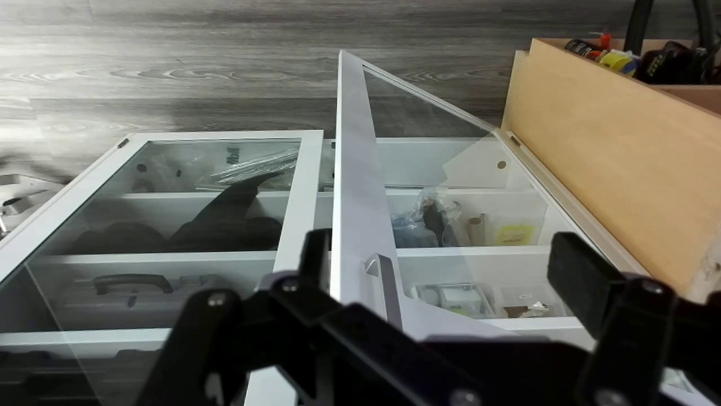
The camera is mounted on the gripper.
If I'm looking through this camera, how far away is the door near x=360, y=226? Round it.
Roughly 43 cm.

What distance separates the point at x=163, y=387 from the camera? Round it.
Roughly 8 cm.

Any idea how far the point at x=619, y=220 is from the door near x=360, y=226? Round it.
About 69 cm, straight-line.

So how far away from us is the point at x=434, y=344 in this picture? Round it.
10 cm, roughly.

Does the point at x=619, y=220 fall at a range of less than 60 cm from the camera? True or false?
False

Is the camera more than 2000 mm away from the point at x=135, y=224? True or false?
False

